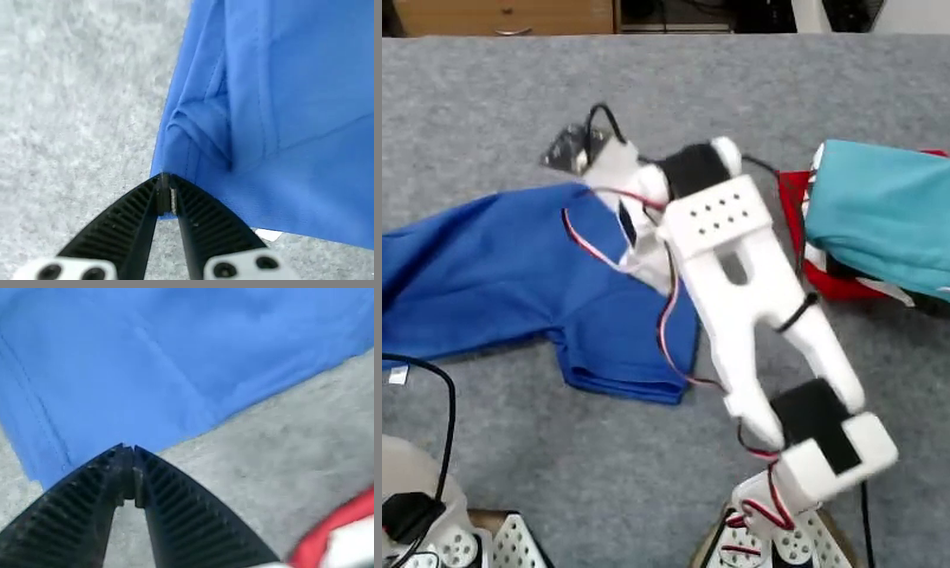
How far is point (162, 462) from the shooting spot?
125 millimetres

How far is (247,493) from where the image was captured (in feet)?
0.814

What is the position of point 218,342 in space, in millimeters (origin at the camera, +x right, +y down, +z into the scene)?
(16, -45, 207)

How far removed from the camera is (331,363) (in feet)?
0.707

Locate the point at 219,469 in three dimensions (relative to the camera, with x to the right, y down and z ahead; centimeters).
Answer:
(1.9, 2.5, 23.9)

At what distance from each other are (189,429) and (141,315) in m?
0.069

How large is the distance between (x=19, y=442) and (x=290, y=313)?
0.162m

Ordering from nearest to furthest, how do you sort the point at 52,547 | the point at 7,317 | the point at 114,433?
the point at 52,547 < the point at 7,317 < the point at 114,433

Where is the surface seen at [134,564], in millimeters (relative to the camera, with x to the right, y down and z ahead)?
(-34, 89, 261)

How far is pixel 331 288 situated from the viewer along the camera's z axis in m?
0.200

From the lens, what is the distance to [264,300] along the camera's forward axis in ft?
0.655

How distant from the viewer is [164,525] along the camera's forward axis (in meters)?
0.100

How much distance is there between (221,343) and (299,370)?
0.044 meters

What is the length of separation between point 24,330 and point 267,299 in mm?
124

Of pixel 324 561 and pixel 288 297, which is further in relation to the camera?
pixel 324 561

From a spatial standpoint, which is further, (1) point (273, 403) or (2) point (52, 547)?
(1) point (273, 403)

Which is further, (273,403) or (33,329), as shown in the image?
(273,403)

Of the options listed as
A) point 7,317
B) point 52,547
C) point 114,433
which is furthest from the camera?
point 114,433

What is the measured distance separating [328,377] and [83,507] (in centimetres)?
16.8

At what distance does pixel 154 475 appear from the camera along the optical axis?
12.0 cm

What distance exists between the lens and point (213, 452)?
23.4 centimetres

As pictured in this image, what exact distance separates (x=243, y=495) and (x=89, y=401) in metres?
0.110

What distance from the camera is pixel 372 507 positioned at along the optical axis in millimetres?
248
